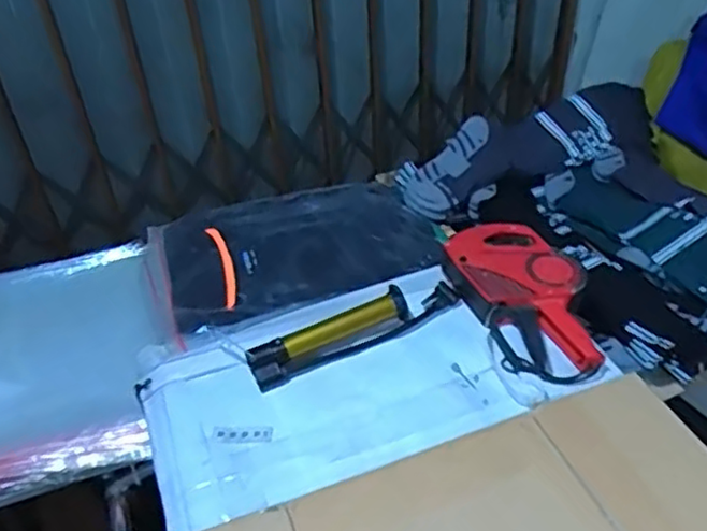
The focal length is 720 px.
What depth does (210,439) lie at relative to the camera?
0.718 meters

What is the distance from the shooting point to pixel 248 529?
2.085 ft

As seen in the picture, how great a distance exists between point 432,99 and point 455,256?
1.381 meters

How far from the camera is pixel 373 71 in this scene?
2.004m

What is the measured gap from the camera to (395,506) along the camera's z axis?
64.7 cm

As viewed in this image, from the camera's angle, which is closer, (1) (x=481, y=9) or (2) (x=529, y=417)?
(2) (x=529, y=417)

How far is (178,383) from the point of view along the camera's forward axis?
0.774 metres

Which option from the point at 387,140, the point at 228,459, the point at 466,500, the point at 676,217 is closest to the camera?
the point at 466,500

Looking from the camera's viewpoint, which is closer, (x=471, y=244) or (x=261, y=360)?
(x=261, y=360)

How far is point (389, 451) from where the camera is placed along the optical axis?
0.700m

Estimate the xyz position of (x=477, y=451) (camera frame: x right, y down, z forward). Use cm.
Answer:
(11.7, 17.6, 68.0)

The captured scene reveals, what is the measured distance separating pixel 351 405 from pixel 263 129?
139.3 cm

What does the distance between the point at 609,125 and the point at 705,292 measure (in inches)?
16.04

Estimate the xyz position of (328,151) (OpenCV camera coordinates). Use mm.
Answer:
(-73, -332, 2093)

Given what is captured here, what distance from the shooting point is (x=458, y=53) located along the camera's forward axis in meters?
2.073

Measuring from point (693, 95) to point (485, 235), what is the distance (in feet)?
2.626

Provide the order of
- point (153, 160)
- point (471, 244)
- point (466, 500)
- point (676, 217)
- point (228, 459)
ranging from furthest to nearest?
point (153, 160), point (676, 217), point (471, 244), point (228, 459), point (466, 500)

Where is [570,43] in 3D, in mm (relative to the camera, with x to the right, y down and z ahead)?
(608, -623, 2024)

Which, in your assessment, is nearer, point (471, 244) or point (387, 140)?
point (471, 244)

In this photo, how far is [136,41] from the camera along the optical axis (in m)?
1.831

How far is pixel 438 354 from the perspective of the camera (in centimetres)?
79.5

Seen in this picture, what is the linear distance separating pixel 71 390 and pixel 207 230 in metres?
0.271

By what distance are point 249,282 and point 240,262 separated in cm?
3.4
